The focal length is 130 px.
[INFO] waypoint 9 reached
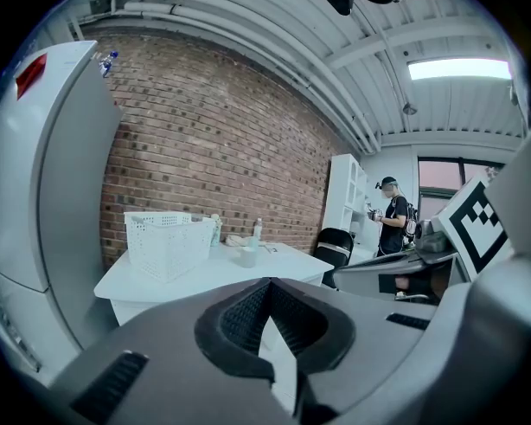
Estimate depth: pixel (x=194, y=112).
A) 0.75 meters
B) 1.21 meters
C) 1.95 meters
A
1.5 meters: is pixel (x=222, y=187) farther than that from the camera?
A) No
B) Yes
A
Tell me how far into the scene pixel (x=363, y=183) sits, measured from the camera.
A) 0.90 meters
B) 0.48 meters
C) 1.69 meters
C
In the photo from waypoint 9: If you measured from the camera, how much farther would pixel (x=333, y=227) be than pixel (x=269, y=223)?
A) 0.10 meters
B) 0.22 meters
B
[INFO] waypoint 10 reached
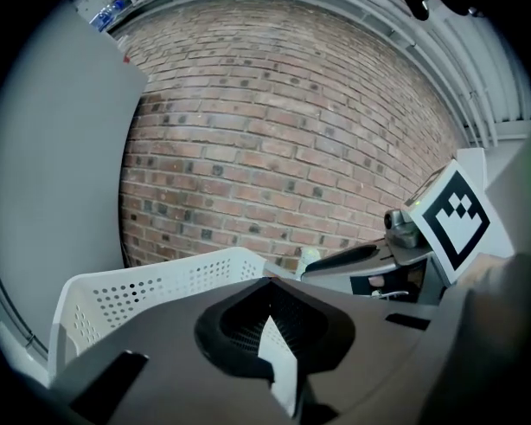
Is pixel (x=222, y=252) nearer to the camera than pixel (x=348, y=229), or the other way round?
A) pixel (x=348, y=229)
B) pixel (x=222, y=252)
B
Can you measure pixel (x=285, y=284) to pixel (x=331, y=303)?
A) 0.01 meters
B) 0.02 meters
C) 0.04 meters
C
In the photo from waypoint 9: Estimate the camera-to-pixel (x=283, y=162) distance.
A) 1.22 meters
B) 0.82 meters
A
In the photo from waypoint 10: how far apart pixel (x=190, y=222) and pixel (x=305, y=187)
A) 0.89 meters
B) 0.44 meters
B
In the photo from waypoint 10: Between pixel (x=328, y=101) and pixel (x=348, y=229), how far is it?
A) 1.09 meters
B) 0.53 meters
B
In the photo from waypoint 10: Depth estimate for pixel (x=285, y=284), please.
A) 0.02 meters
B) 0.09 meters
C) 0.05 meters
B
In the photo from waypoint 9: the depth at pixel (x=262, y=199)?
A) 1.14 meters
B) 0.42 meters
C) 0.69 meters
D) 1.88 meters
A
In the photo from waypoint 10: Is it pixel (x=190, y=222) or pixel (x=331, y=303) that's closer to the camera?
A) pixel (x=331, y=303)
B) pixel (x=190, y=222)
A
